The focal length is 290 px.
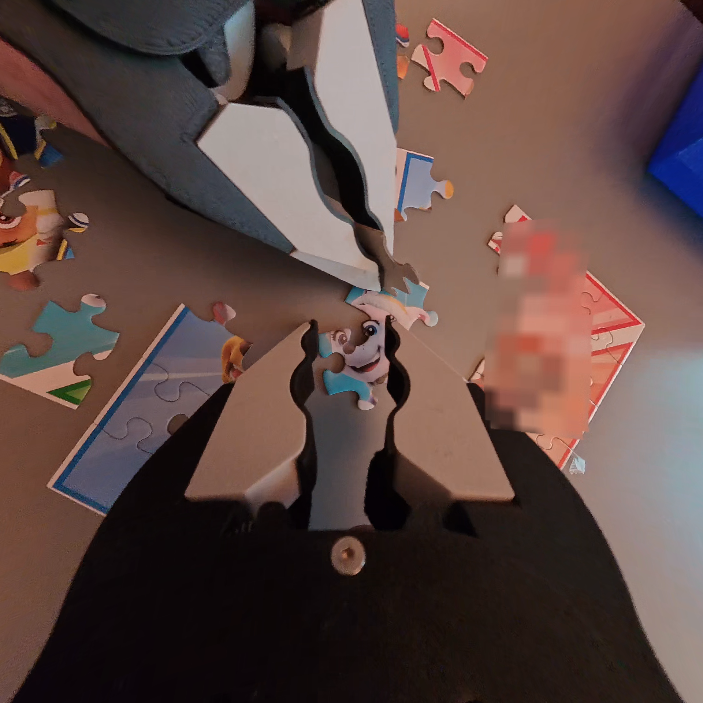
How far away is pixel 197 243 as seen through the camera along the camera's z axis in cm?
14.8

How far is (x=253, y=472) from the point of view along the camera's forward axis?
0.066 metres

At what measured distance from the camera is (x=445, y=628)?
1.65 inches

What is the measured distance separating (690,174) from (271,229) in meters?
0.260

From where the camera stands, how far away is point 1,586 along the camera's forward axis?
12.5cm

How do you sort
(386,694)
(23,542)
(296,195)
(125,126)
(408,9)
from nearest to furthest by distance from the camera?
(386,694) → (125,126) → (296,195) → (23,542) → (408,9)

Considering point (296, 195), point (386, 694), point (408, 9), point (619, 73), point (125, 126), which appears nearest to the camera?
point (386, 694)

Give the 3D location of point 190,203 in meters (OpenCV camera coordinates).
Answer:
(-0.043, -0.039, 0.078)

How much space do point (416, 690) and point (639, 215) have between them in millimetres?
279

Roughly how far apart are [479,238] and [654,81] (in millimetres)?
186

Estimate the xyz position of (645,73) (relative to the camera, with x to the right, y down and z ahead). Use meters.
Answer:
(0.206, -0.195, 0.207)

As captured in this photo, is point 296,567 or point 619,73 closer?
point 296,567

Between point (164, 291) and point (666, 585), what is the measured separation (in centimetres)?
33.6

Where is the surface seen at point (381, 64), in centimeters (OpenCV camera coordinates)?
(0.9, -9.1, 9.4)

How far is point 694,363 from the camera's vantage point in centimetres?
19.7

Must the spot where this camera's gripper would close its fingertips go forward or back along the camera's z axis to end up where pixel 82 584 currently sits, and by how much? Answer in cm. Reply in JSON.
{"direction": "back", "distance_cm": 10.4}

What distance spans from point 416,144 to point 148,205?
0.150 metres

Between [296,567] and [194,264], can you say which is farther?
[194,264]

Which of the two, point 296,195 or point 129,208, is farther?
point 129,208

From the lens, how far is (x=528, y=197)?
0.604ft

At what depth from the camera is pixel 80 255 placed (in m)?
0.139

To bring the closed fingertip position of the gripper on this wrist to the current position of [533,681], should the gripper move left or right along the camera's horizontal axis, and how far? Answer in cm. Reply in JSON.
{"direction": "right", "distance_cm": 2.3}

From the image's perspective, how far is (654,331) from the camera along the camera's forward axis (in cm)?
19.3

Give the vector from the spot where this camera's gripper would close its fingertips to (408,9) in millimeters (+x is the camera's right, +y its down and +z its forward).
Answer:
(34, -191, 25)

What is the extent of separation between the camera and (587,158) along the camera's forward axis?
193 mm

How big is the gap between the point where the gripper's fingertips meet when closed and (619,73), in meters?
0.259
